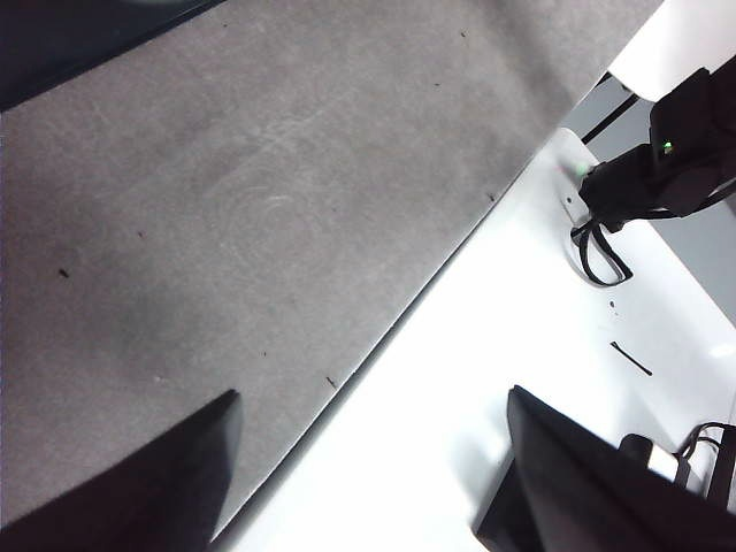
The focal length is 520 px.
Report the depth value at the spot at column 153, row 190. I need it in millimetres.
Depth: 301mm.
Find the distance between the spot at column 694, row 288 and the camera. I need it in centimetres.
It's about 56.3cm away.
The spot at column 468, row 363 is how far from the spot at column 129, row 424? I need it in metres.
Looks like 0.227m.
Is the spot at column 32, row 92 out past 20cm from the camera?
Yes.
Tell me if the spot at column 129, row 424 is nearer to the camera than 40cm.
Yes.
